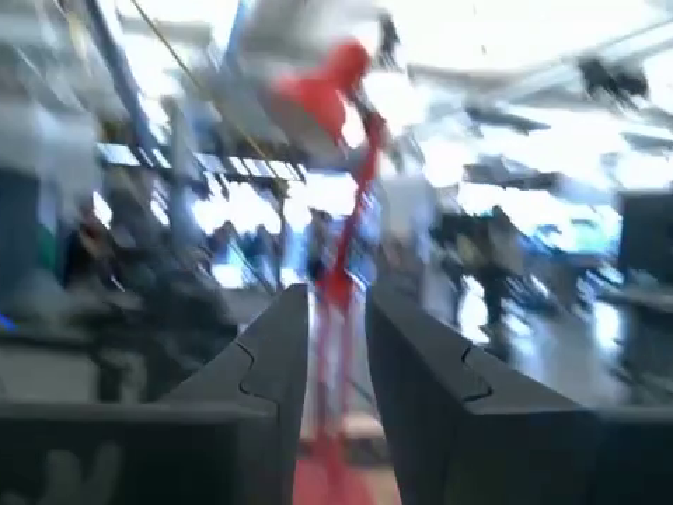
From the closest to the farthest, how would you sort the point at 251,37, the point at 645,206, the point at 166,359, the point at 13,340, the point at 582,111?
the point at 166,359 → the point at 13,340 → the point at 645,206 → the point at 251,37 → the point at 582,111

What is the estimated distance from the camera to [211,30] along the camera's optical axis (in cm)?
378.1

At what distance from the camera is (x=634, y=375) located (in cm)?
310.5

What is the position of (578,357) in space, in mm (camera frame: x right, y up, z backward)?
(2319, -1008, -4553)

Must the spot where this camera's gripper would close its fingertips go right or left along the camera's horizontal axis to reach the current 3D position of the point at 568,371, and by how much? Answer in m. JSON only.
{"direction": "right", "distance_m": 2.035}

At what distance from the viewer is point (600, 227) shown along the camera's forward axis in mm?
4589

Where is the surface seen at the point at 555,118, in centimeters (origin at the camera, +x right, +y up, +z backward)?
(215.2, 132.0, -465.6)

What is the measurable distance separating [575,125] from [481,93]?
3.092 ft

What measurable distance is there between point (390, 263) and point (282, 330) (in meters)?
5.15

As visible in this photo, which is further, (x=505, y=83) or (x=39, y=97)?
(x=505, y=83)

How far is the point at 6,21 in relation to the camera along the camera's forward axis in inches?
145.68

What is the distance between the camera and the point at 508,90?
184.36 inches

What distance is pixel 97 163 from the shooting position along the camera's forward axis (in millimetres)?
4387

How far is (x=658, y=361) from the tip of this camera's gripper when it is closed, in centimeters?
366.0

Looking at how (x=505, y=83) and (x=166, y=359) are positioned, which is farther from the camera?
(x=505, y=83)

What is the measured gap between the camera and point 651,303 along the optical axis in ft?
9.33

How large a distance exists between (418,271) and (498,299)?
34.02 inches

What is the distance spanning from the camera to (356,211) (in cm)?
58.6

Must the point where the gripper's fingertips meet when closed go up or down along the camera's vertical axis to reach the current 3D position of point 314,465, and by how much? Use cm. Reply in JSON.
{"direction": "down", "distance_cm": 26.8}

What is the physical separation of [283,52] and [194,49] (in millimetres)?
780

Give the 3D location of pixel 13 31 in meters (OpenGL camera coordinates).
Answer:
(-2.826, 1.935, -3.741)

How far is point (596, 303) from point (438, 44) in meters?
2.93

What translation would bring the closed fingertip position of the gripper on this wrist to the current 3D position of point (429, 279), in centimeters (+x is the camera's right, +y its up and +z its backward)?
(101.0, -28.2, -499.3)

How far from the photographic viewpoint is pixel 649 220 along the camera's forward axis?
9.060ft

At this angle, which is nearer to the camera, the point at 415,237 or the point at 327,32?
the point at 327,32

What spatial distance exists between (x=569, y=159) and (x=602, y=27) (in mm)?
1174

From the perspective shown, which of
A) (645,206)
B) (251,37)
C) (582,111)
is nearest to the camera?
(645,206)
